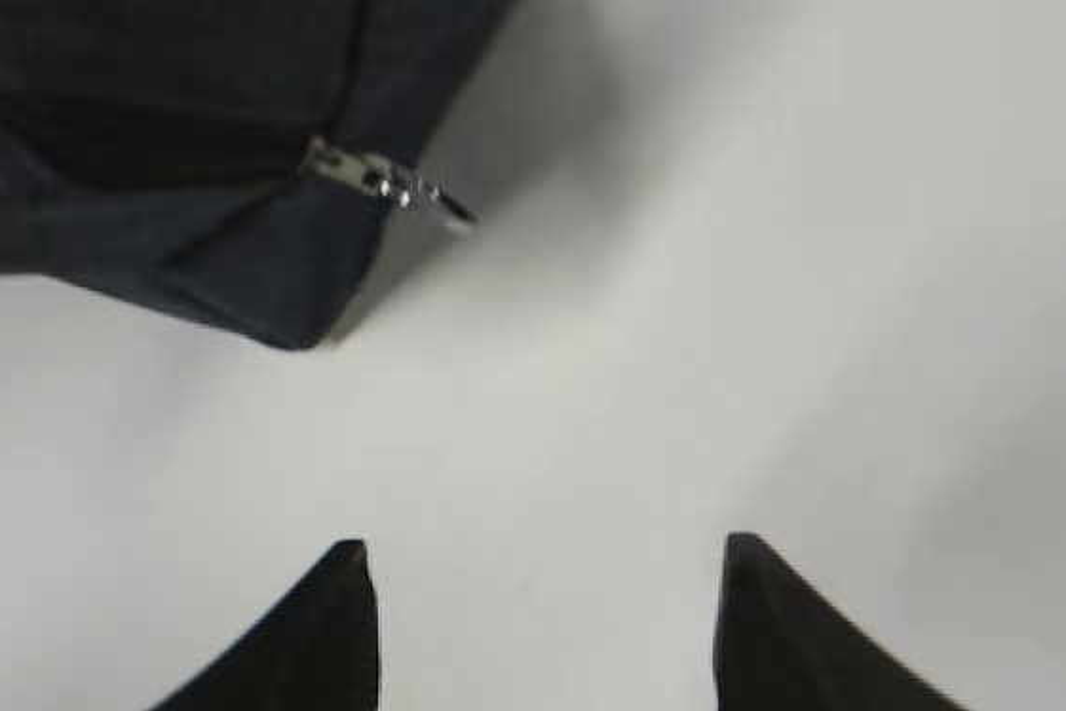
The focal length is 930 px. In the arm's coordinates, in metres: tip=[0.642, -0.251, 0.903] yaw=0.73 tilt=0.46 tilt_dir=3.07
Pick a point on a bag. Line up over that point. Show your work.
Bag: at (126, 137)
Spot straight below the gripper: (686, 455)
Gap right in the picture ≈ -0.061 m
Gap up in the picture ≈ 0.061 m
Picture right, in the arm's axes = (cos(yaw), sin(yaw)) = (cos(0.73), sin(0.73)) = (0.745, 0.667)
Picture up, in the arm's axes = (-sin(yaw), cos(yaw)) = (-0.667, 0.745)
Move = gap right × picture right + gap up × picture up = -0.061 × (0.745, 0.667) + 0.061 × (-0.667, 0.745) = (-0.086, 0.005) m
New position = tip + move = (0.642, -0.251) + (-0.086, 0.005) = (0.556, -0.246) m
Distance to move = √((-0.086)² + 0.005²) = 0.086 m
Lined up before the move (within 0.02 m)? 0.086 ≥ 0.02, so no
